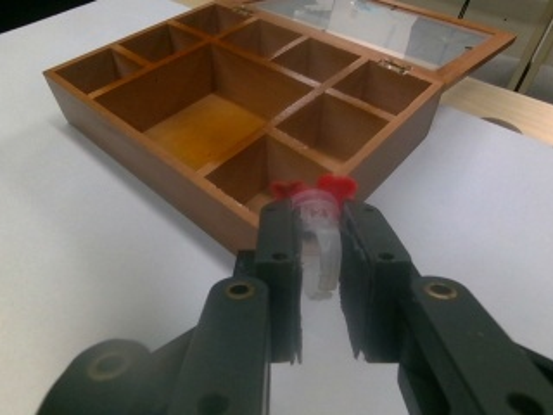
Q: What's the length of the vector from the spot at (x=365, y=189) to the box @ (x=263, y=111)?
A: Roughly 12.8 cm in a straight line.
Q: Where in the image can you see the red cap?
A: (x=337, y=185)
